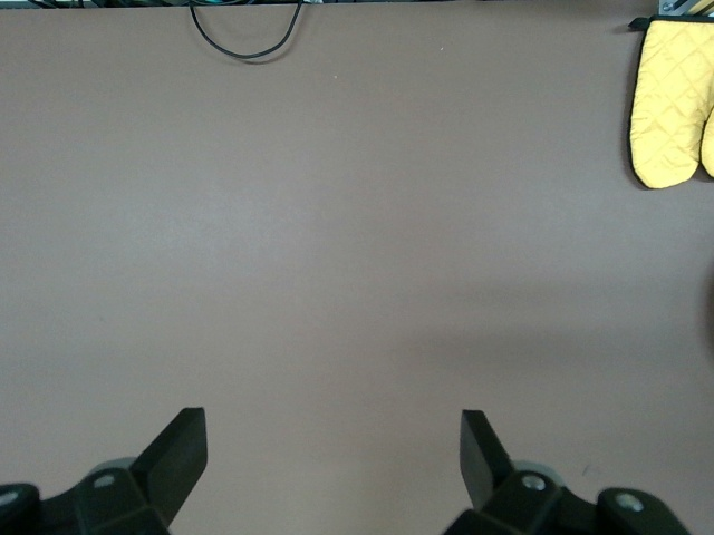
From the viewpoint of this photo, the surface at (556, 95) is 61.3 cm away.
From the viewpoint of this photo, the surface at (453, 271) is 62.5 cm away.
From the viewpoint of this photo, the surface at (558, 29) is 60.8 cm away.
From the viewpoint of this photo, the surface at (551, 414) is 63.6 cm away.
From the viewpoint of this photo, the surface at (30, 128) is 61.8 cm away.
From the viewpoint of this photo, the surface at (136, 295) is 63.0 cm away.
